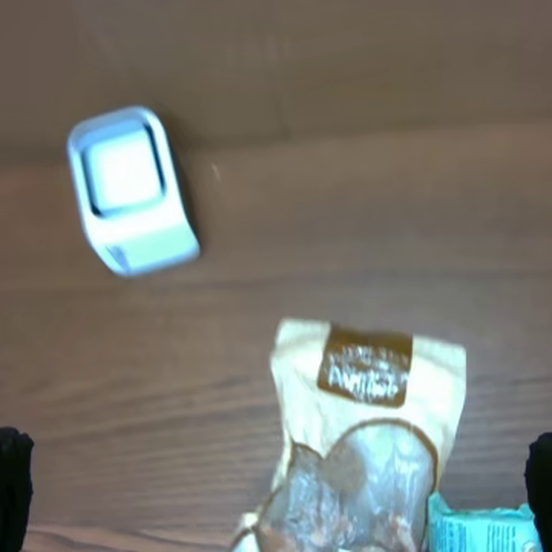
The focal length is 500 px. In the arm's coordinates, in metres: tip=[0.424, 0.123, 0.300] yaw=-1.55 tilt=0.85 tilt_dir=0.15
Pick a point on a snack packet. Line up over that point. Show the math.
Snack packet: at (371, 385)
Spot straight below the gripper: (348, 481)
Gap right in the picture: about 0.020 m
Gap up in the picture: about 0.071 m
Picture right, in the arm's axes = (cos(yaw), sin(yaw)) = (cos(-1.55), sin(-1.55)) = (0.021, -1.000)
Picture up, in the arm's axes = (-sin(yaw), cos(yaw)) = (1.000, 0.021)
Move = gap right * picture right + gap up * picture up = 0.020 * (0.021, -1.000) + 0.071 * (1.000, 0.021) = (0.071, -0.019) m
New position = tip + move = (0.424, 0.123) + (0.071, -0.019) = (0.495, 0.104) m
Length of the move = sqrt(0.071^2 + (-0.019)^2) = 0.073 m
Lined up already (within 0.02 m)? 0.073 >= 0.02, so no
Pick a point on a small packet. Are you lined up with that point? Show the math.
Small packet: at (466, 529)
Spot straight below the gripper: (348, 481)
Gap right in the picture: about 0.076 m
Gap up in the picture: about -0.030 m
Picture right, in the arm's axes = (cos(yaw), sin(yaw)) = (cos(-1.55), sin(-1.55)) = (0.021, -1.000)
Picture up, in the arm's axes = (-sin(yaw), cos(yaw)) = (1.000, 0.021)
Move = gap right * picture right + gap up * picture up = 0.076 * (0.021, -1.000) + (-0.030) * (1.000, 0.021) = (-0.028, -0.077) m
New position = tip + move = (0.424, 0.123) + (-0.028, -0.077) = (0.396, 0.046) m
Length of the move = sqrt((-0.028)^2 + (-0.077)^2) = 0.082 m
Lined up (within 0.02 m)? 0.082 >= 0.02, so no
